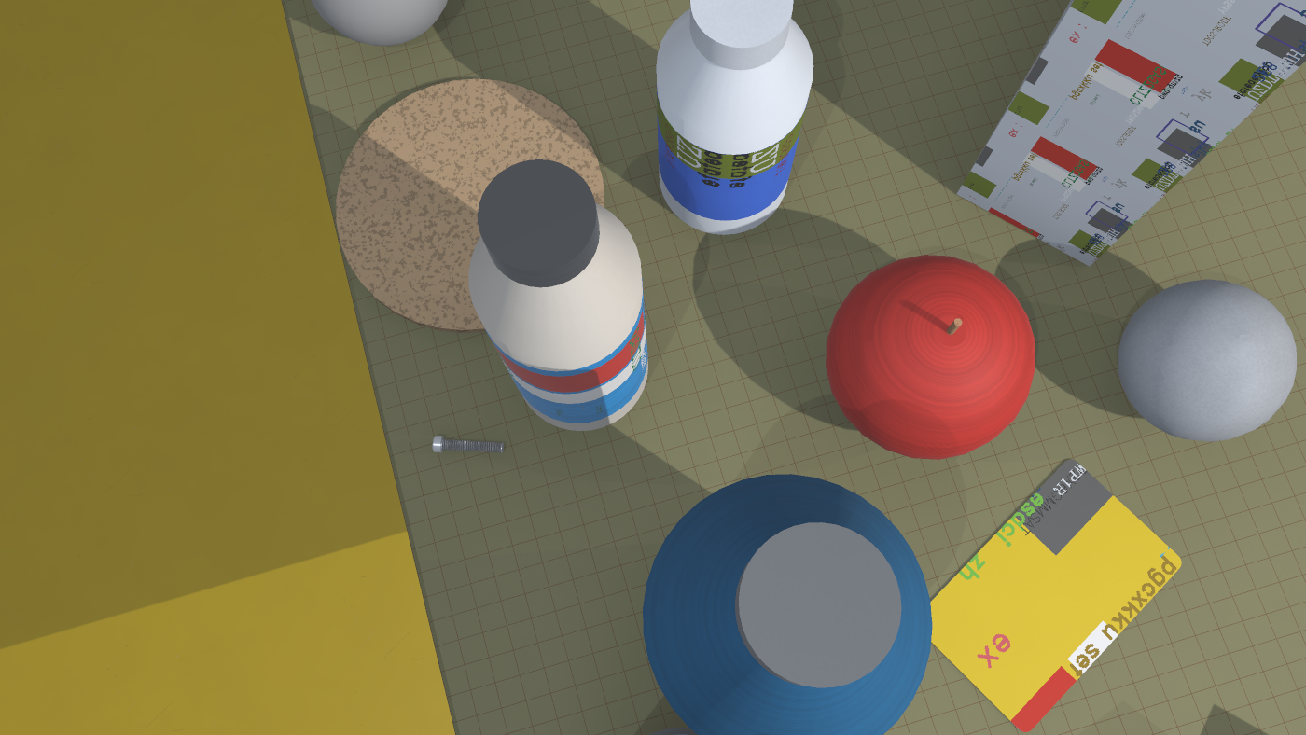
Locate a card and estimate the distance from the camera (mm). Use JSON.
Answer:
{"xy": [1048, 594], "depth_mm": 415}

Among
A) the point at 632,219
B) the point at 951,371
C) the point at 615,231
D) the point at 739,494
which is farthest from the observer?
the point at 632,219

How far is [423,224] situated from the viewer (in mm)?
450

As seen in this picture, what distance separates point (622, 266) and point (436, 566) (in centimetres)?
15.7

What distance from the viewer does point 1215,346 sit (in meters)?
0.381

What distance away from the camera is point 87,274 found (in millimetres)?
1157

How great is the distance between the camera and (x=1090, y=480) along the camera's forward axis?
42.5cm

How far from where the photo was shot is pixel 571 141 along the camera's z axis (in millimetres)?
458

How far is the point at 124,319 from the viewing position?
1.145 meters

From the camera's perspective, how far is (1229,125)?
33.1 cm

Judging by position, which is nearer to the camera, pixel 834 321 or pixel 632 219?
pixel 834 321

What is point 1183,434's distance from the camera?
15.78 inches

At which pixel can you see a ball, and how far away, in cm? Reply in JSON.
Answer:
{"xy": [1207, 360], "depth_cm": 38.1}

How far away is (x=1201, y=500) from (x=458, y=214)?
0.975ft

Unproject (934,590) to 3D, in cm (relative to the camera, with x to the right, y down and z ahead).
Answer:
(10.1, 8.0, 41.7)

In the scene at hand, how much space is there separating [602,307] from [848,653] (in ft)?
0.453

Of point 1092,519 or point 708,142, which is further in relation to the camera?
point 1092,519

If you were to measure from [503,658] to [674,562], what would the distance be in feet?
0.546

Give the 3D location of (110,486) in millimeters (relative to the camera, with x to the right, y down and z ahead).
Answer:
(-516, 113, 1104)
